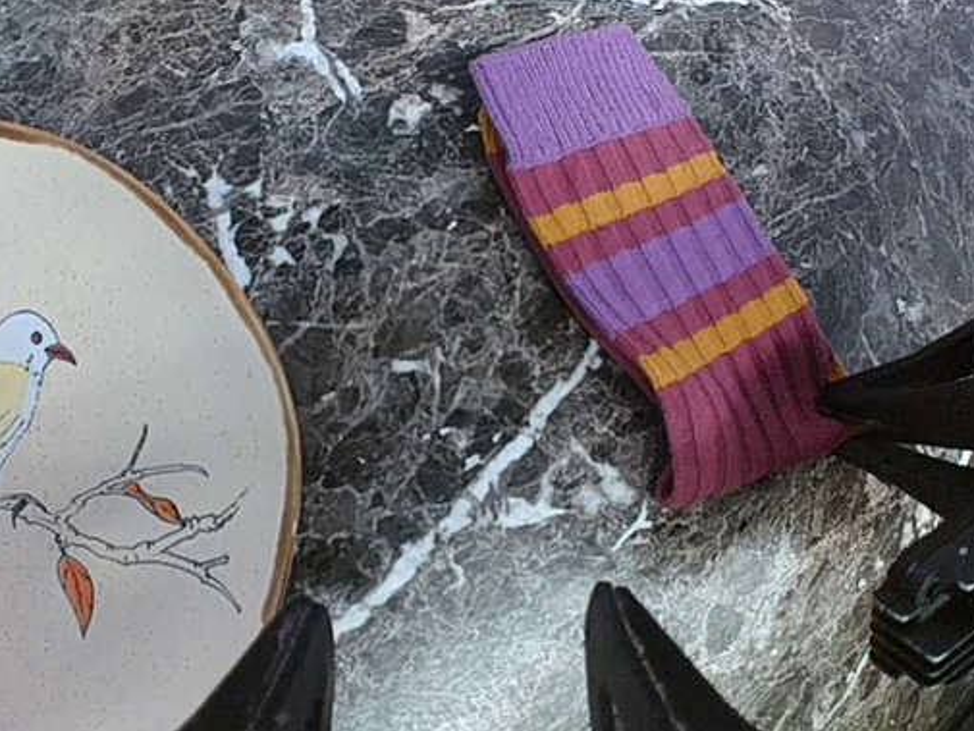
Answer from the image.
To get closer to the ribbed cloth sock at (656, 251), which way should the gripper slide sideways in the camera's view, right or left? right
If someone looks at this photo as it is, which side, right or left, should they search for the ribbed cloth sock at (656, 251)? right
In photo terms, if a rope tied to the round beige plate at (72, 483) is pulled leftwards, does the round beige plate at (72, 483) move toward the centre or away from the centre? away from the centre
